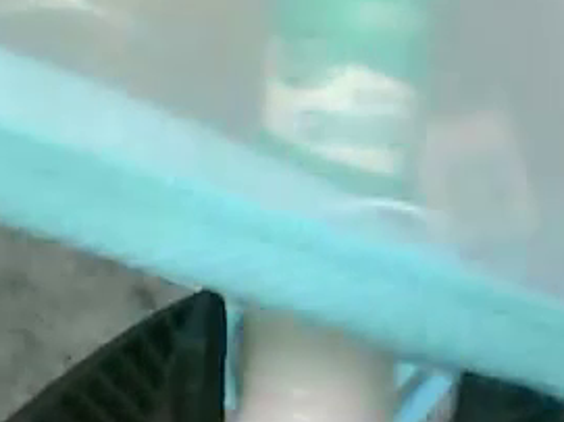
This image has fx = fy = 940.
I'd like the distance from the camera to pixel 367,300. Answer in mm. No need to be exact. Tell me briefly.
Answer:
106 mm.
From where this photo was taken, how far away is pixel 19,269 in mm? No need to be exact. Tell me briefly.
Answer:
I'd say 203 mm.
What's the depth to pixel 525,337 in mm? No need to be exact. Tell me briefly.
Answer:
Around 113 mm.
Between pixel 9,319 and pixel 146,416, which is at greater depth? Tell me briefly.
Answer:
That's pixel 9,319.
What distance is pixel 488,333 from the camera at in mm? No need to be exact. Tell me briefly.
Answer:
112 mm from the camera.
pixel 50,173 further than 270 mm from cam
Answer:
No.
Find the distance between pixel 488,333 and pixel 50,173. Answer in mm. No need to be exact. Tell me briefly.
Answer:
About 55 mm apart.
